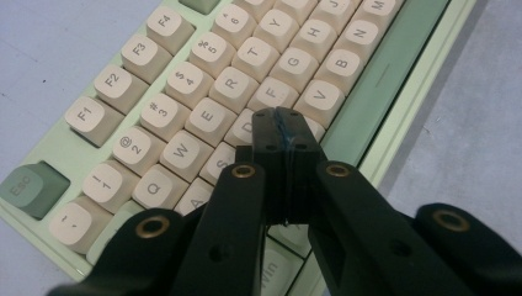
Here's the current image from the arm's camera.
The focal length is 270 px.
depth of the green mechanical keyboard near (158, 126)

The image puts the green mechanical keyboard near (158, 126) at a depth of 0.115 m.

